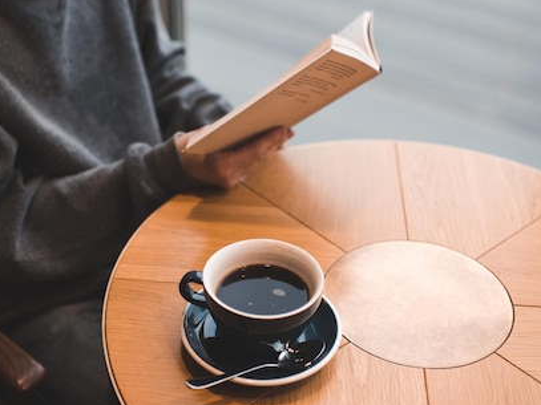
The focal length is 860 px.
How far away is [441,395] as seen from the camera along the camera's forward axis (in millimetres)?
1031

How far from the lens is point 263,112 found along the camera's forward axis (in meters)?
1.26

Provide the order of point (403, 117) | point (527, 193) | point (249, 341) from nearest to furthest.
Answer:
point (249, 341) < point (527, 193) < point (403, 117)

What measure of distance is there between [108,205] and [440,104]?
1.97m

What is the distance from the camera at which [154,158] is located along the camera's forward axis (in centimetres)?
136

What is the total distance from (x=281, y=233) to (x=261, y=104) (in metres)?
0.19

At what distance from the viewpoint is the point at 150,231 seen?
126 centimetres

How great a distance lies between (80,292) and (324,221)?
450mm

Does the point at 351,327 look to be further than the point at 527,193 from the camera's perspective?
No

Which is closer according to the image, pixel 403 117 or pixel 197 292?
pixel 197 292

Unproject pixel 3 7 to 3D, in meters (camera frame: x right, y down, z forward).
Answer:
(-0.45, -0.33, 1.41)

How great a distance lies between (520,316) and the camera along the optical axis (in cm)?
115

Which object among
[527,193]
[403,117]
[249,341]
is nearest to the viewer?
[249,341]

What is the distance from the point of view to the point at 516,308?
116cm

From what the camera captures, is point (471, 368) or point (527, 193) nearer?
point (471, 368)

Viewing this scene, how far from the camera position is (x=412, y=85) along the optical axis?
3223 millimetres

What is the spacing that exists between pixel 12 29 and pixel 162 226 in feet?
1.51

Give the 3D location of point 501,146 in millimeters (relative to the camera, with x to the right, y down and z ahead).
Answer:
(766, -186, 2916)

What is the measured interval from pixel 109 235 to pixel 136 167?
5.1 inches

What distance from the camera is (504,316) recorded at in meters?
1.14

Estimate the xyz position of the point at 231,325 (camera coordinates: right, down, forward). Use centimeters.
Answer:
(-4, 14, 100)

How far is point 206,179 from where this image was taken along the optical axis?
4.38 ft

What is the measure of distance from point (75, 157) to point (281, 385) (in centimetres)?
65
